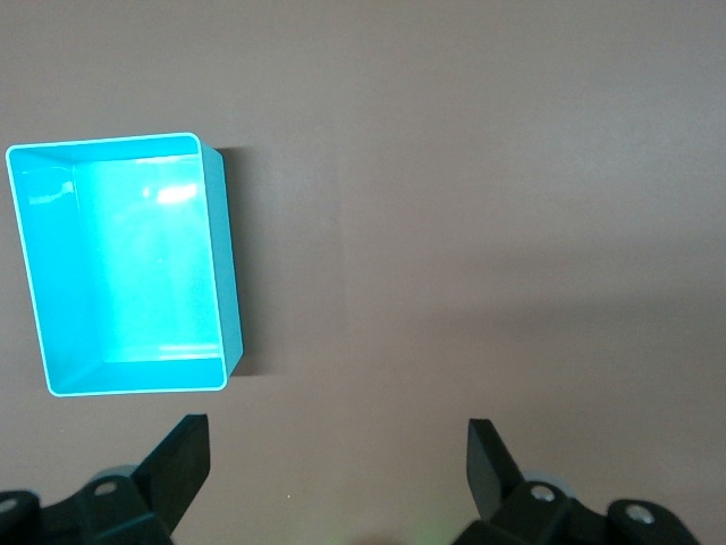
Query: For this image, determine the depth of the teal bin seen at (124, 262). (Unit: centimetres)
Result: 64.5 centimeters
Query: Along the viewing direction, how far away is the surface at (404, 177) (centimetres)?
Result: 61.2 centimeters
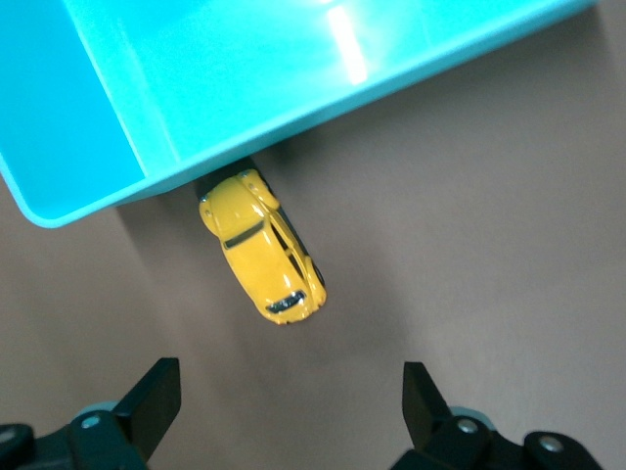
Query: For this image, determine the depth of the bin wall seen at (292, 117). (Unit: centimetres)
Result: 15.6 centimeters
Query: Along the viewing direction, how far away is the surface at (488, 84) (centimetres)?
Result: 23.7 centimeters
